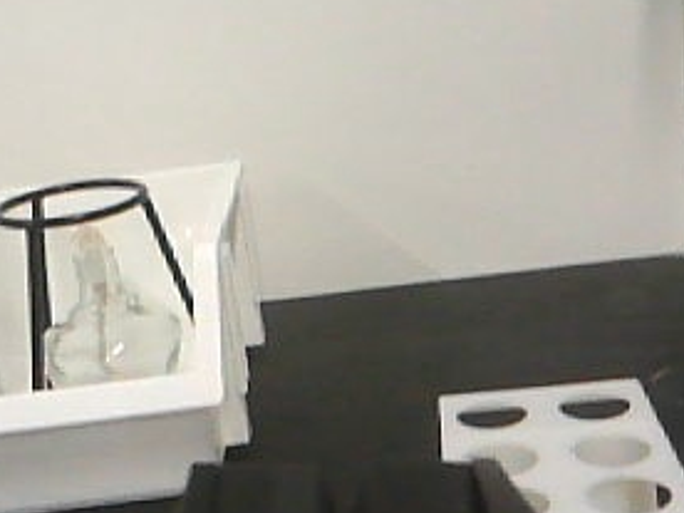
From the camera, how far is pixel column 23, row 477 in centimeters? 58.1 centimetres.
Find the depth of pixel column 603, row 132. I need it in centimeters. 80.6 centimetres.
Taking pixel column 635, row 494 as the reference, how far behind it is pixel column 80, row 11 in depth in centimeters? 43.3 centimetres.
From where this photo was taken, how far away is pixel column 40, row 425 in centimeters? 55.2 centimetres.
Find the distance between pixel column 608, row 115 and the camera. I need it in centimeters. 80.2 centimetres.
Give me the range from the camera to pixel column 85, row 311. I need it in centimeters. 64.5 centimetres.
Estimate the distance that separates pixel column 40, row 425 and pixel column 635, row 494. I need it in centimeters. 29.2 centimetres.
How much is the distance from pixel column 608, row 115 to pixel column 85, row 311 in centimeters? 36.6 centimetres.
